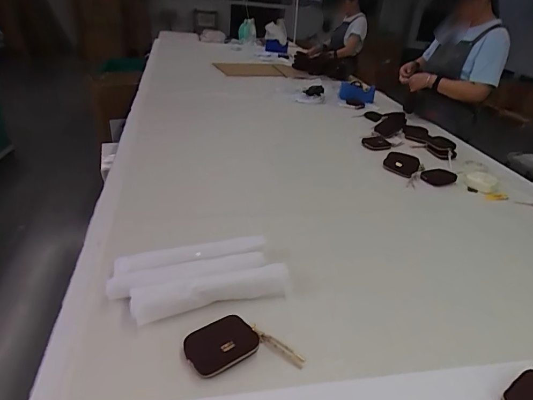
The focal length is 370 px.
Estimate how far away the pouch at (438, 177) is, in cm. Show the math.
Edges: (419, 177), (457, 177)
Real size ≈ 13.2 cm
Apparent size = 457 - 419 = 38 px
Distance from the camera = focal length × real size / apparent size = 370 × 13.2 / 38 = 128.5 cm
